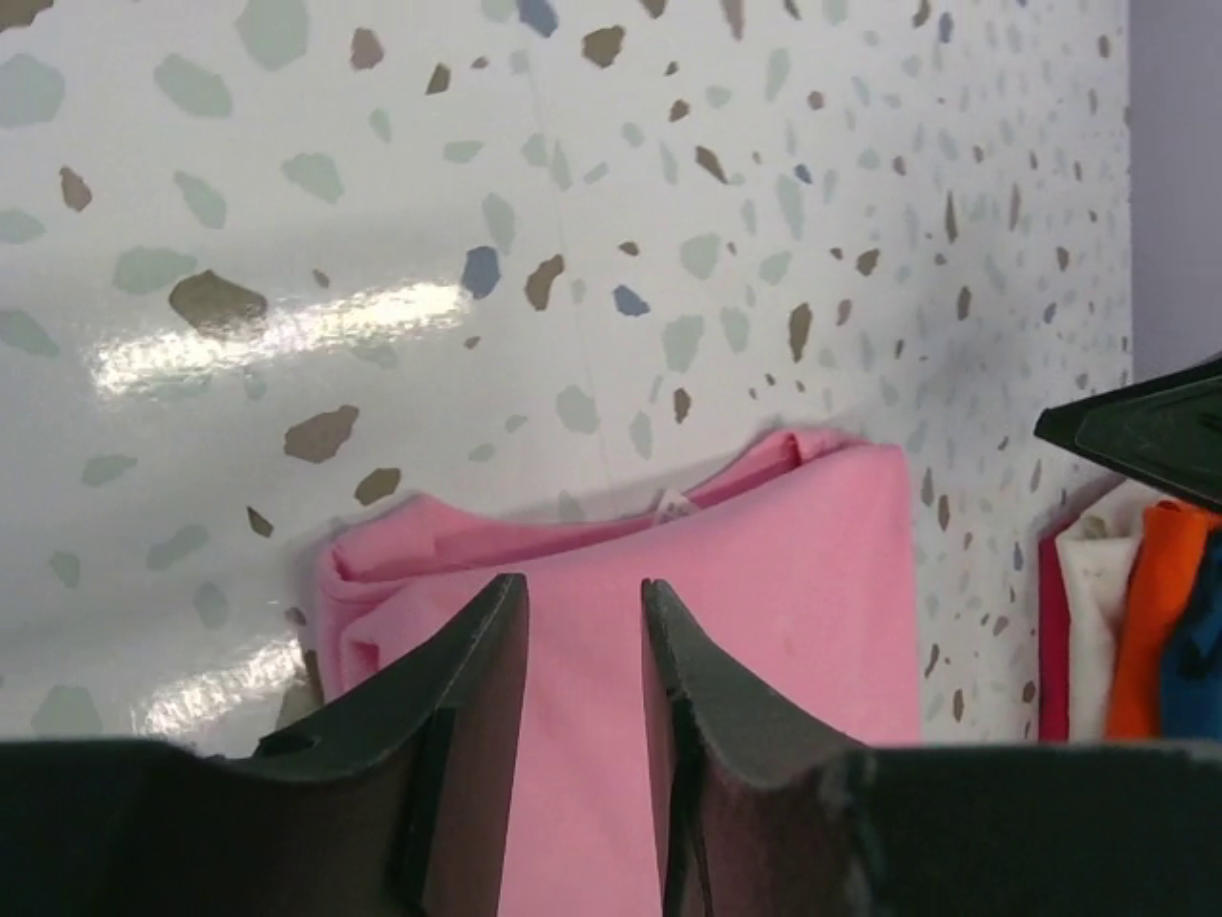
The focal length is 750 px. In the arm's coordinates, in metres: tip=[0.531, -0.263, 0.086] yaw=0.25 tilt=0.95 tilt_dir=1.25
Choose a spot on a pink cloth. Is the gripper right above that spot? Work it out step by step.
Pink cloth: pixel (791, 562)
Going straight down, the gripper lands at: (428, 533)
Gap right in the image ≈ 0.134 m
Gap up in the image ≈ -0.023 m
Image right, in the arm's axes = (cos(yaw), sin(yaw)) = (cos(0.25), sin(0.25)) = (0.969, 0.247)
Image up, in the arm's axes = (-sin(yaw), cos(yaw)) = (-0.247, 0.969)
Move = gap right × image right + gap up × image up = 0.134 × (0.969, 0.247) + (-0.023) × (-0.247, 0.969) = (0.136, 0.011) m
New position = tip + move = (0.531, -0.263) + (0.136, 0.011) = (0.667, -0.252) m
Length of the move = √(0.136² + 0.011²) = 0.136 m
Lined up (within 0.02 m)? 0.136 ≥ 0.02, so no
